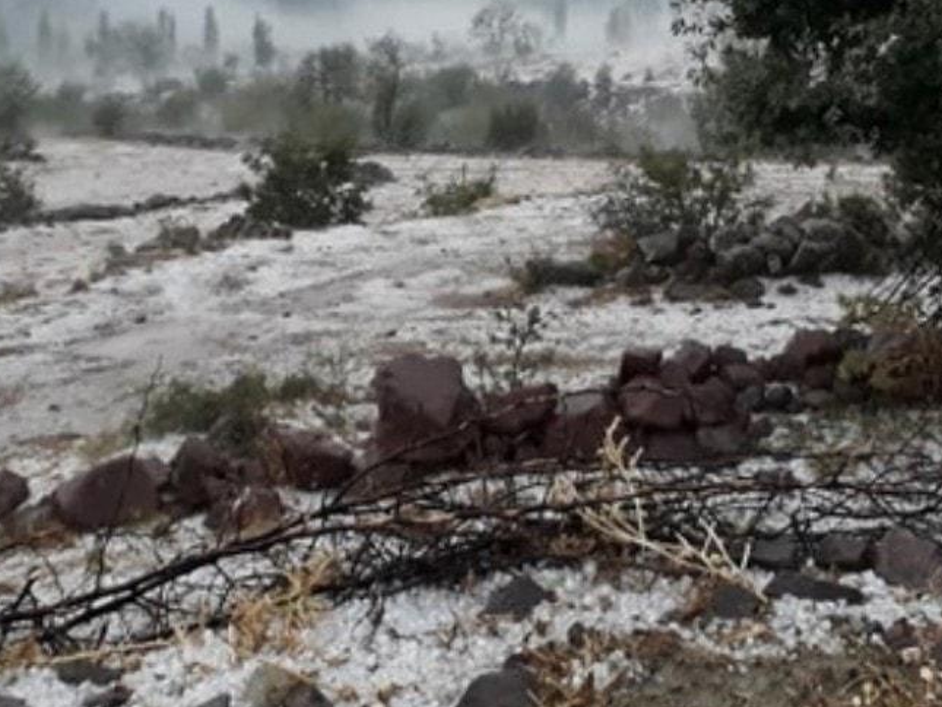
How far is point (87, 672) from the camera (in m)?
3.717
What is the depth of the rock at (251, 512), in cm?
644.5
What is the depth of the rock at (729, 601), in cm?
365.2
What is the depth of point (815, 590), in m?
3.650
